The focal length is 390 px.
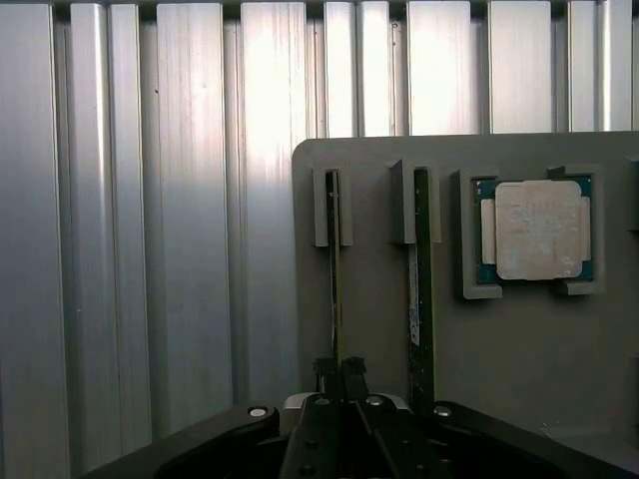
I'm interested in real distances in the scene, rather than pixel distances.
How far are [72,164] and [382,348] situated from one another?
171 millimetres

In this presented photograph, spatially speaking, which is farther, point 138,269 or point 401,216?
point 138,269

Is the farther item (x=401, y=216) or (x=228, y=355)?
(x=228, y=355)

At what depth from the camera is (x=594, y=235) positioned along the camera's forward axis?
17.2 cm

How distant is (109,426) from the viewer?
0.620ft

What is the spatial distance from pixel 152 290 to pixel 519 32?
0.716ft

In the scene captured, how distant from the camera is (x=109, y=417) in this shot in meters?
0.189

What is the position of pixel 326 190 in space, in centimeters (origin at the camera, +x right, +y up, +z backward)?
(0.4, 2.2, -16.1)

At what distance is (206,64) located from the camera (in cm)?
18.8

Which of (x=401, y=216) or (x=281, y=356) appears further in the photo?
(x=281, y=356)

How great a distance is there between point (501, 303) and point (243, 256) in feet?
0.406

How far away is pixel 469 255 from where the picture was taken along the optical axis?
17.2 cm

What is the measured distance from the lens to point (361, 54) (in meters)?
0.189

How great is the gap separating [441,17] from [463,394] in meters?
0.181

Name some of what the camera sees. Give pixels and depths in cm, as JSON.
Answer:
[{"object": "square processor chip", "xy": [538, 230], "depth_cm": 16.9}, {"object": "ram", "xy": [334, 259], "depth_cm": 16.4}, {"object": "ribbed table", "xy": [151, 250], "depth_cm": 18.8}, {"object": "holder", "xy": [519, 360], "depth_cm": 18.4}]

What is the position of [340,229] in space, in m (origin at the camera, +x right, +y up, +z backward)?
(0.009, 0.006, -0.160)

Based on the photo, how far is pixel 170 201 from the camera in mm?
188

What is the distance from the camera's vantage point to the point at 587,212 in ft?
0.559
